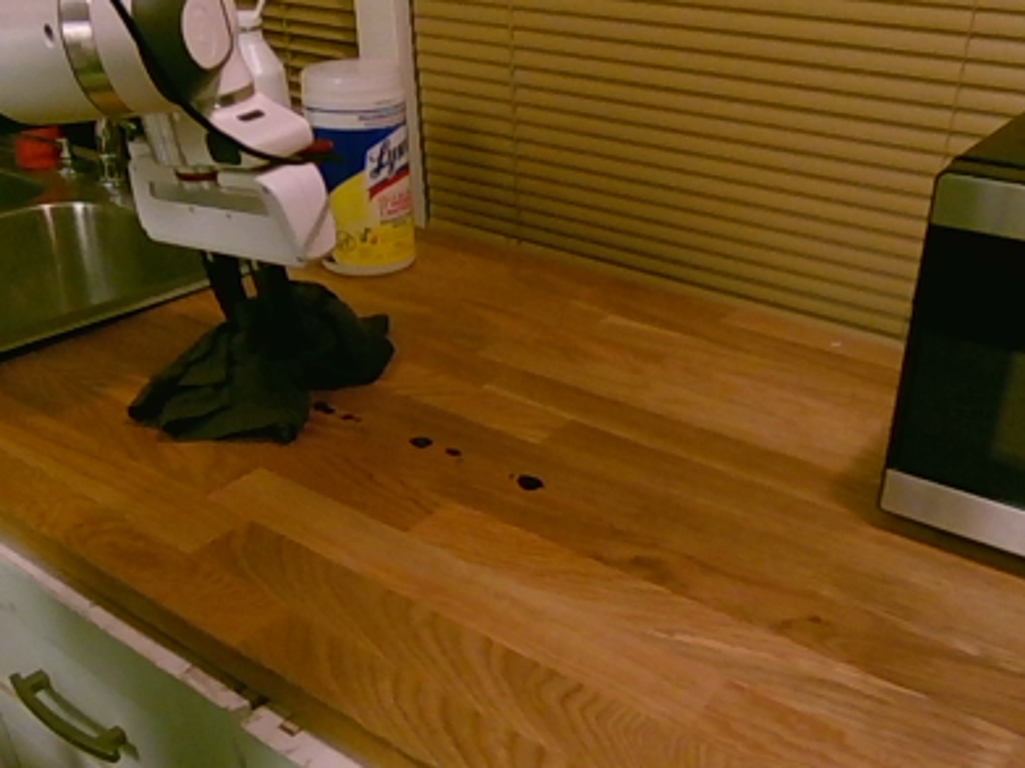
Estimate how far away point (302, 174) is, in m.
0.759
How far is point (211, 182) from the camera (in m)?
0.779
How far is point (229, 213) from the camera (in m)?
0.794
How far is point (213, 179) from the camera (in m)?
0.778
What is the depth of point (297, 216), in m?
0.756
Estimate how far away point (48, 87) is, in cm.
64.8
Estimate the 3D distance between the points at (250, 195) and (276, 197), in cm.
4.0
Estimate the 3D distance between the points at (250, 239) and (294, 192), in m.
0.067
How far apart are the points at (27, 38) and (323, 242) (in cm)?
22.8
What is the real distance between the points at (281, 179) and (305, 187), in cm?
1.9
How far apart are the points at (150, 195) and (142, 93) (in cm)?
20.2
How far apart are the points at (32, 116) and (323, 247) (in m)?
0.206
